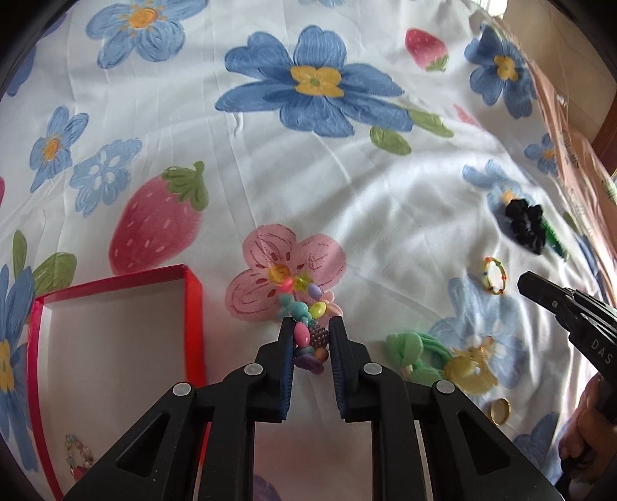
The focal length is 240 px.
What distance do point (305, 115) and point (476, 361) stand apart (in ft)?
0.96

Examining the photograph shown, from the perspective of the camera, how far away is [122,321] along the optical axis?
0.431 ft

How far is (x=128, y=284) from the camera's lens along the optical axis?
0.13 m

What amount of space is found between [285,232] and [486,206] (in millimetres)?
204

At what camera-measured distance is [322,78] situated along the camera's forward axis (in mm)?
277

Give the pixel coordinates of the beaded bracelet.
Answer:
[307, 320]

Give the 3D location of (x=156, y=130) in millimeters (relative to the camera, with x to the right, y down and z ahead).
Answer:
(-187, -160, 209)

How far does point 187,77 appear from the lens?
0.22 meters

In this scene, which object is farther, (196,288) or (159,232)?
(159,232)

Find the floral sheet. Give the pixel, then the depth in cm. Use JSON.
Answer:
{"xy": [347, 193], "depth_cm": 18.7}

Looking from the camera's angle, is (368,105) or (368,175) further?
(368,105)

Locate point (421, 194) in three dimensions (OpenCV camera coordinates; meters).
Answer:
(0.101, -0.065, 0.198)

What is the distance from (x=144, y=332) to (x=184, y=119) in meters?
0.25

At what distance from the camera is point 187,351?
105 millimetres

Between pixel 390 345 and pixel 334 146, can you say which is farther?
pixel 334 146

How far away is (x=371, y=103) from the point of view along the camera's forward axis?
0.913 feet

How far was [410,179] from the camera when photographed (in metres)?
0.20

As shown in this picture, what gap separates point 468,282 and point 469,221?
61 mm

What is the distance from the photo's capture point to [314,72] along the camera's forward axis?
10.80 inches

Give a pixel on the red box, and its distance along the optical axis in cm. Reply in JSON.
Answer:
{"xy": [193, 308], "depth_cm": 12.6}
